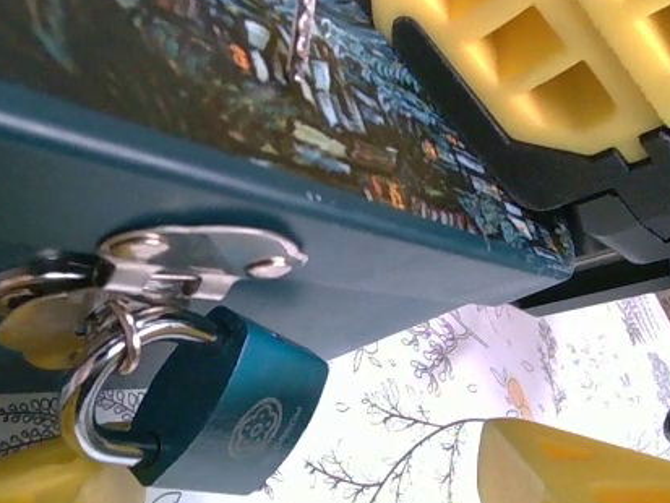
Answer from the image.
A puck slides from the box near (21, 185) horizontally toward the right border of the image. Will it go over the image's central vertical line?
Yes.

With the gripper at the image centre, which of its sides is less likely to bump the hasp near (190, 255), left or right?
Right.

